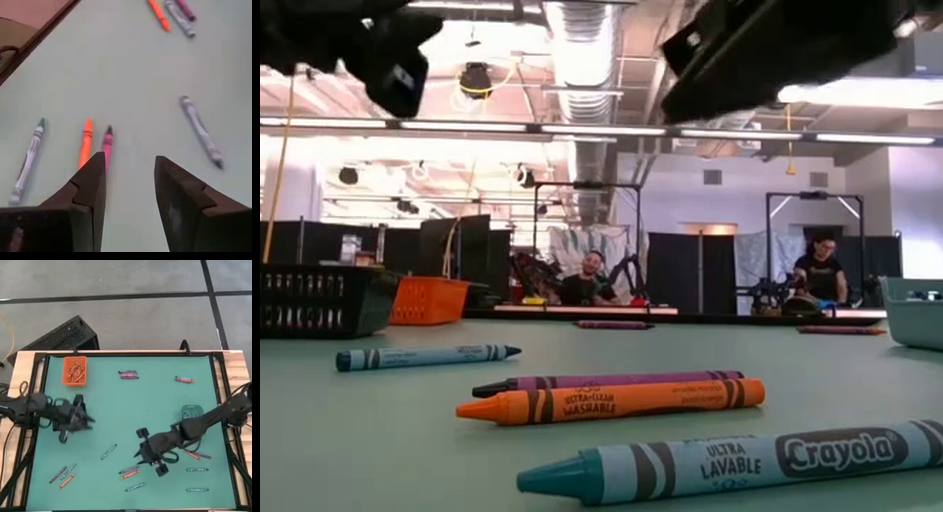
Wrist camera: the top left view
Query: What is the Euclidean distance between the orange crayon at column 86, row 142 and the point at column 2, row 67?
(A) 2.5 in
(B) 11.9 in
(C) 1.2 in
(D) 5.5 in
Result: (D)
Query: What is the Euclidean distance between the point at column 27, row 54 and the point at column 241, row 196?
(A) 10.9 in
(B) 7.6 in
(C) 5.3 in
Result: (A)
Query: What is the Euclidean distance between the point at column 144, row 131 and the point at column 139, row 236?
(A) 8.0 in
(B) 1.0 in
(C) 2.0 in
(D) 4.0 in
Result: (D)
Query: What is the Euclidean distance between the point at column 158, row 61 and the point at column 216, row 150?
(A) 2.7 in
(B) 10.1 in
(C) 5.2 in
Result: (C)
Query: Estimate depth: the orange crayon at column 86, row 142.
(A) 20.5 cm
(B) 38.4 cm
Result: (A)
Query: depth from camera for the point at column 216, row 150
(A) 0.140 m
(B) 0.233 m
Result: (B)
